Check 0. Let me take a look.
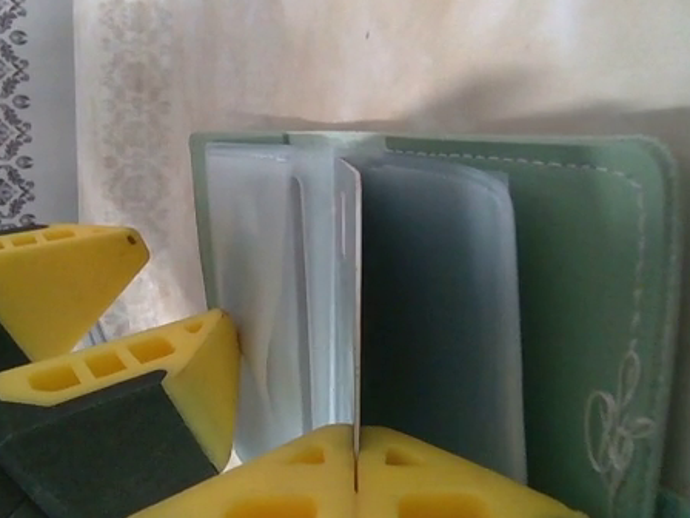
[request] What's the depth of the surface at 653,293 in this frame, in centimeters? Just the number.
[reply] 6.9
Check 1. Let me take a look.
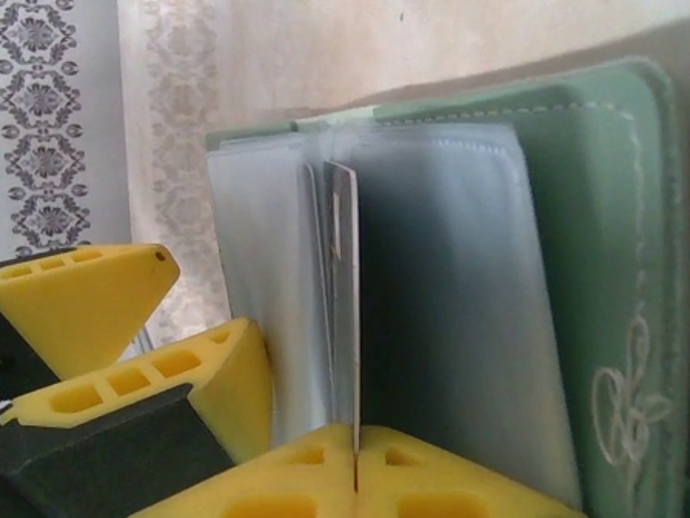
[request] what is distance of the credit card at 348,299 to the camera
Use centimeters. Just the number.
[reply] 10.3
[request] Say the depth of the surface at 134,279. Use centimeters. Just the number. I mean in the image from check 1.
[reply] 22.8
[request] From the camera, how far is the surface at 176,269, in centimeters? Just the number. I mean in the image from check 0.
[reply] 27.3
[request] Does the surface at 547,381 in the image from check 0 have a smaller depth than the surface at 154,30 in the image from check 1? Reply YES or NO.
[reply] YES
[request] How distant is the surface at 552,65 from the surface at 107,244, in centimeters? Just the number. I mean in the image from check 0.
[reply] 19.2
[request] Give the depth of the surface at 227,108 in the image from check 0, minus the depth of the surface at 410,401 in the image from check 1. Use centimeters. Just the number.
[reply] 9.0
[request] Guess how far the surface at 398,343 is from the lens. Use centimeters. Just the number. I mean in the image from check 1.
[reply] 10.9
